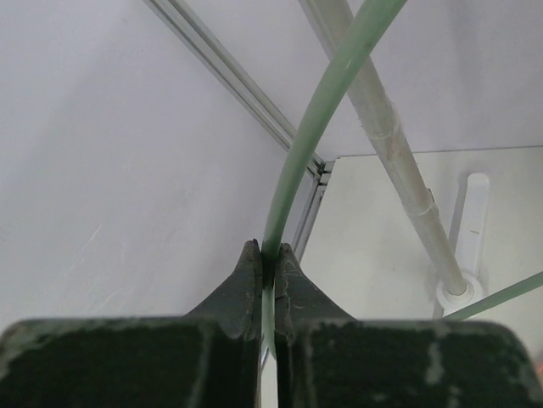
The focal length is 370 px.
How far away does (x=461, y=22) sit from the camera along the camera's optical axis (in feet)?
1.314

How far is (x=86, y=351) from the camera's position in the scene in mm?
32

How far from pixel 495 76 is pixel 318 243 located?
381mm

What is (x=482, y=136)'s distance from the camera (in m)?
0.544

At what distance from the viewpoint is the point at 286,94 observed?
0.630 metres

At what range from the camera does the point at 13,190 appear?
0.410 meters

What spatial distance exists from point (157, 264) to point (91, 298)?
0.332 feet

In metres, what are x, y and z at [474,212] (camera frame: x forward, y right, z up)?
(0.522, 0.294, -0.013)

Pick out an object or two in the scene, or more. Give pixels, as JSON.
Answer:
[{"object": "pale green hanger", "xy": [313, 127]}]

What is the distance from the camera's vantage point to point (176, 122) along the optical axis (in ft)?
1.828

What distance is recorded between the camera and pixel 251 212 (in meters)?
0.685

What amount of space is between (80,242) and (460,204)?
1.776 ft

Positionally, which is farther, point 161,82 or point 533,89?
point 161,82

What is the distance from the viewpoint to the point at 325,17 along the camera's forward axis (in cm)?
17.0

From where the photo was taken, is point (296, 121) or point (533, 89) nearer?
point (533, 89)

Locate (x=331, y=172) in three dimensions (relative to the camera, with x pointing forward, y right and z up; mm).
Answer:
(778, 127, 68)

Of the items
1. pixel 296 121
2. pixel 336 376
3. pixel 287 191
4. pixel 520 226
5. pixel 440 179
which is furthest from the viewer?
pixel 296 121

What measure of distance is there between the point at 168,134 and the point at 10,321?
0.308 metres
